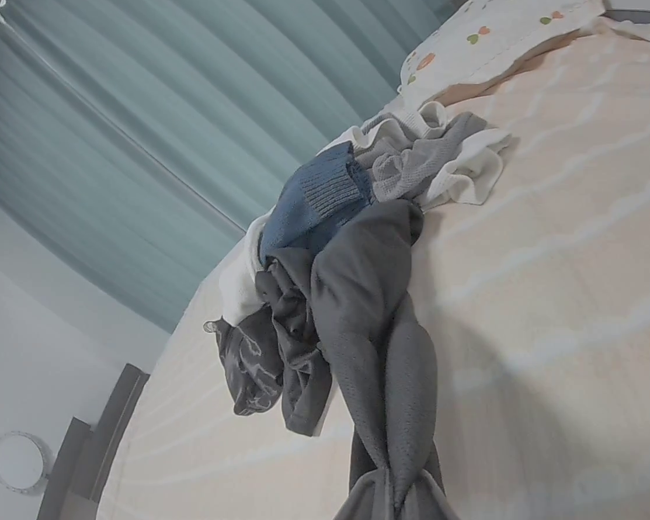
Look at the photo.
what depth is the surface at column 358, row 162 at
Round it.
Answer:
35 cm
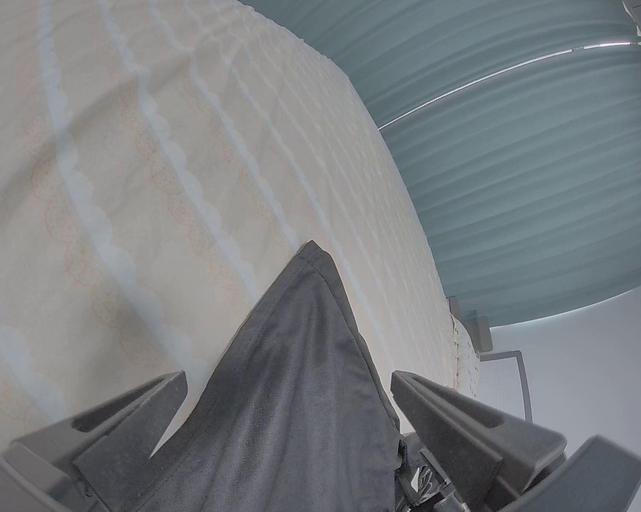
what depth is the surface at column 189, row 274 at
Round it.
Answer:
13 cm
